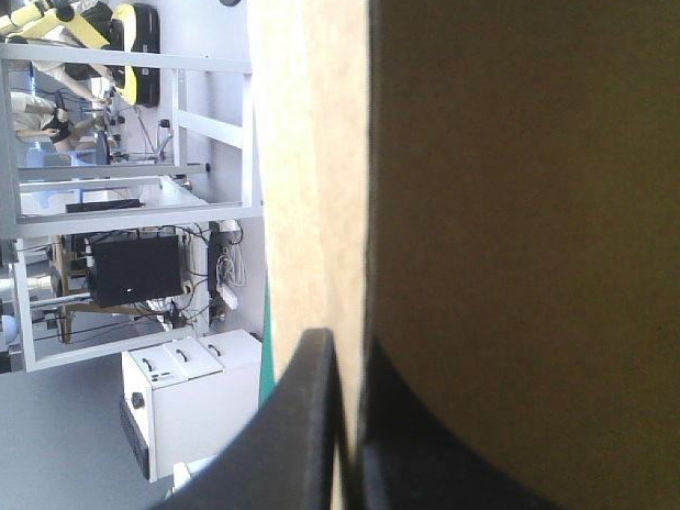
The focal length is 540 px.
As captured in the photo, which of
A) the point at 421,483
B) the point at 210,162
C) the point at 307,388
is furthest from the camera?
the point at 210,162

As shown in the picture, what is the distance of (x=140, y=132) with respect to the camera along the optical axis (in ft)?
12.885

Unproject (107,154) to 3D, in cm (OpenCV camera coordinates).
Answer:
(-165.4, -71.7, 383.5)

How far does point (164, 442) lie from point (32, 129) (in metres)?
2.575

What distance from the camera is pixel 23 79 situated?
3.778 meters

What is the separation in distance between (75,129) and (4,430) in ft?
6.603

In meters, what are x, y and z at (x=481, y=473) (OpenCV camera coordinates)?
(0.017, 0.026, 0.068)

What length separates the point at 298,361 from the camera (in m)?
0.101

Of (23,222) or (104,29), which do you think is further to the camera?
(104,29)

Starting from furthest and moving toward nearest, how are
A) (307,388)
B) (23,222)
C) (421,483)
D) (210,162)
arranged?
(210,162), (23,222), (307,388), (421,483)

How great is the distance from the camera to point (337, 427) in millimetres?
97

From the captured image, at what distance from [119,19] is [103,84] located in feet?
1.987

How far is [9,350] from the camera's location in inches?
99.74

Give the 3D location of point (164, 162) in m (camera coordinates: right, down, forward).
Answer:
(-1.165, -0.617, 3.575)

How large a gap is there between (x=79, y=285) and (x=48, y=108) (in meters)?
1.480

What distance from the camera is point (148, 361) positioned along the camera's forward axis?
88.81 inches

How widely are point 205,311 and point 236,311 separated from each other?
221 millimetres

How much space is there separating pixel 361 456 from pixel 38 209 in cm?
353.5

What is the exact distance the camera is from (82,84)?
389.0 cm

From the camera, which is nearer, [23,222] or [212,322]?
[23,222]

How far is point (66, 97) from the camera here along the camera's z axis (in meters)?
3.897

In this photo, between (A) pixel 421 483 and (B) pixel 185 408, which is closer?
(A) pixel 421 483

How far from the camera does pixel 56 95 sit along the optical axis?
12.269 feet
